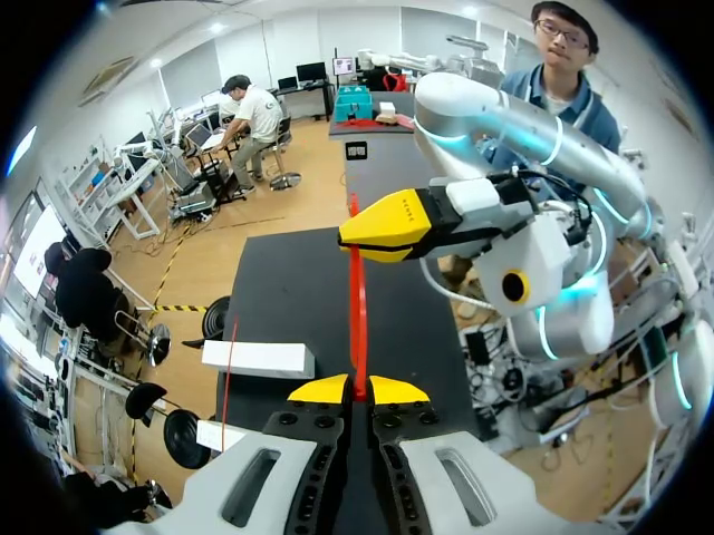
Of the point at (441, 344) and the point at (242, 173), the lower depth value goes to the point at (441, 344).
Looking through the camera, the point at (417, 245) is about 14.7 cm away.
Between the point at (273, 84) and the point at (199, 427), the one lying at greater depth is the point at (273, 84).
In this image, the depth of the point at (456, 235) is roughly 14.8 cm.
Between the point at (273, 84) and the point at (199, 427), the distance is 491.0 cm.
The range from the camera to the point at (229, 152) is 230.0 cm.
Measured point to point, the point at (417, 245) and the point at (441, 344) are 52.8 cm apart.
